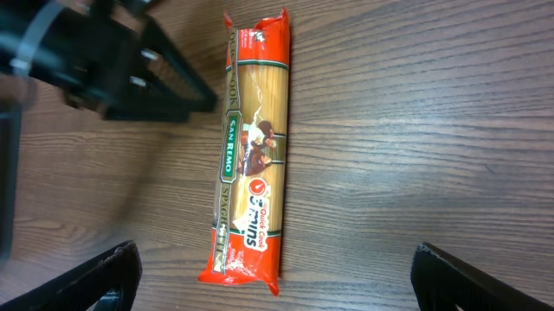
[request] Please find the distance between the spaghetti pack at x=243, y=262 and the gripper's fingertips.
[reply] 21.7 cm
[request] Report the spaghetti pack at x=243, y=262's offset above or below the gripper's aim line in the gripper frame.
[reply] 15.5 cm down
